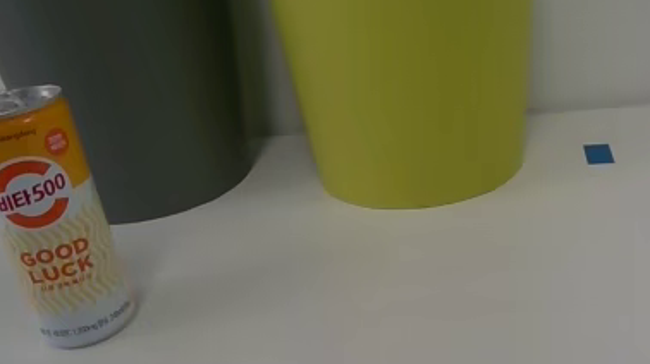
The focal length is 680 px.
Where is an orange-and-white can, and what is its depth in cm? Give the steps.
Location: (45, 217)
Opposite edges: (2, 91), (89, 345)
Span in the image = √((89 − 2)² + (345 − 91)²) = 268 px
Physical span ≈ 14.1 cm
Distance = focal length × physical span ÷ span in the image = 680 × 14.1 ÷ 268 = 35.8 cm
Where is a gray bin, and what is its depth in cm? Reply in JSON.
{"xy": [121, 66], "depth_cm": 45.0}
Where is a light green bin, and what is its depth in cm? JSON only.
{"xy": [399, 4], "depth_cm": 39.4}
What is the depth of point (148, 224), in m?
0.50
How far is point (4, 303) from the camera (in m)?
0.42
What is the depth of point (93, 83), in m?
0.45
